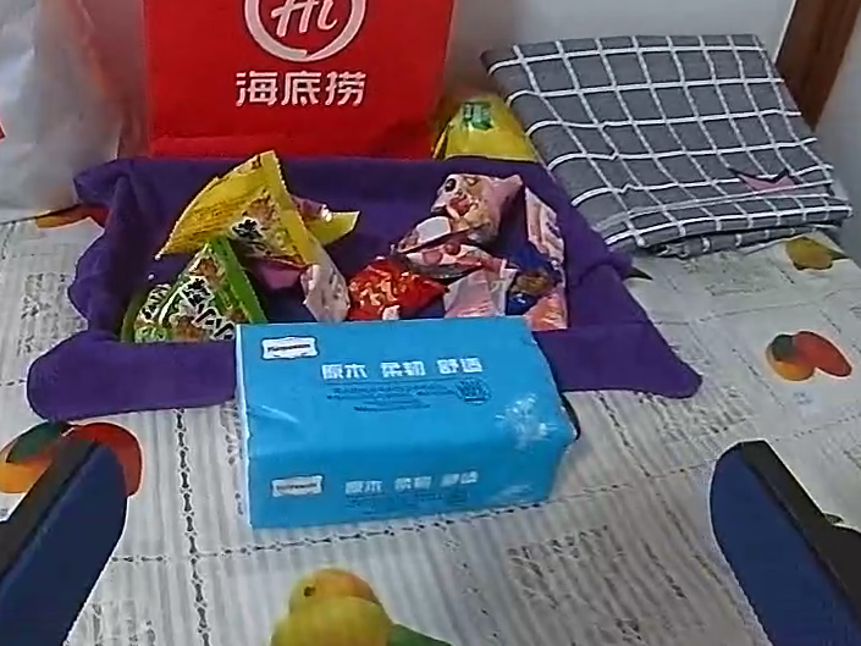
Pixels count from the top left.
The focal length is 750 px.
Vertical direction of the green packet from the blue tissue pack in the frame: up
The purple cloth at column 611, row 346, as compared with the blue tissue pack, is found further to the right in the image.
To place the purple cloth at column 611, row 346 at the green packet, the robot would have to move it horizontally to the left in the image.
